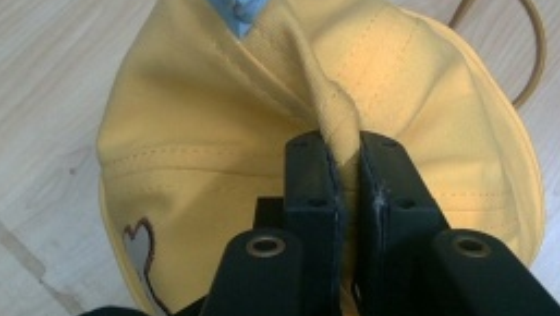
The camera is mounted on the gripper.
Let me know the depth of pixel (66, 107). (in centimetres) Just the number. 36.4
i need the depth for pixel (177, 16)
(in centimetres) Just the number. 13.3
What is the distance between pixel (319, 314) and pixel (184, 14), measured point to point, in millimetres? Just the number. 89
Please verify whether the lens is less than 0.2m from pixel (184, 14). Yep.
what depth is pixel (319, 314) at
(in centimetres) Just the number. 8.3
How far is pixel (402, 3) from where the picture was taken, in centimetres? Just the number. 38.7
